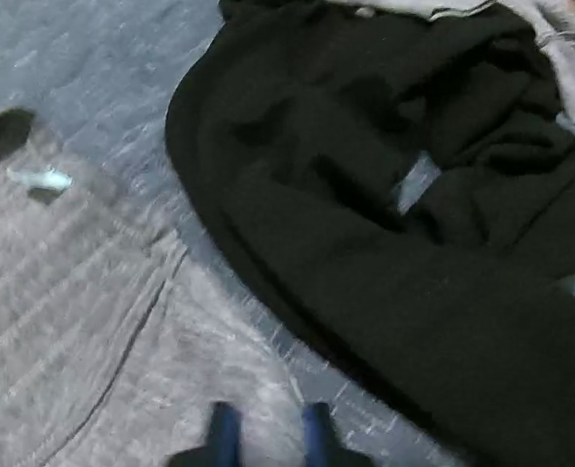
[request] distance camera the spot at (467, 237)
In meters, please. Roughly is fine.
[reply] 0.16 m.
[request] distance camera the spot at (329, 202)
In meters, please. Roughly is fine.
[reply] 0.16 m.
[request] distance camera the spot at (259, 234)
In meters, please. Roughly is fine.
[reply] 0.16 m.
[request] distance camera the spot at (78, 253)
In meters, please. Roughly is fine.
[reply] 0.15 m.
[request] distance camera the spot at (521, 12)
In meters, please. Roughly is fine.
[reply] 0.31 m.
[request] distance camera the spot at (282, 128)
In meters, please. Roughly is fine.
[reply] 0.19 m.
